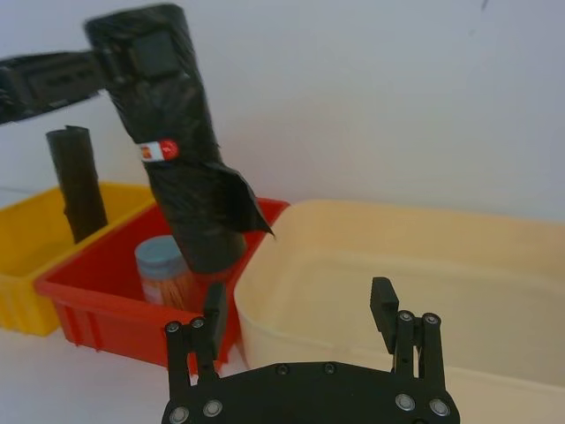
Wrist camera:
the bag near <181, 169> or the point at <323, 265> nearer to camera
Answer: the bag near <181, 169>
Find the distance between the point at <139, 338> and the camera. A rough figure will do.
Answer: 292mm
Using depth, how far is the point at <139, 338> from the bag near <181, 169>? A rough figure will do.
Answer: 157mm
